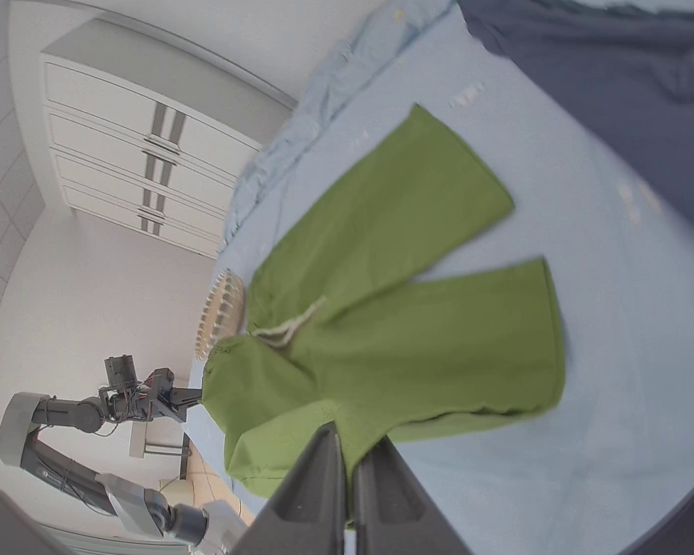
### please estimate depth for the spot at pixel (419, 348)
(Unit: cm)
About 21.3 cm

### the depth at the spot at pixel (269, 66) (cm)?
About 131.5 cm

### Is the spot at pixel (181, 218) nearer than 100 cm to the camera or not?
No

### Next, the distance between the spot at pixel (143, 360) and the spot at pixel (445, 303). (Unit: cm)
About 358.8 cm

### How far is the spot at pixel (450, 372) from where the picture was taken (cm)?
About 18.8 cm

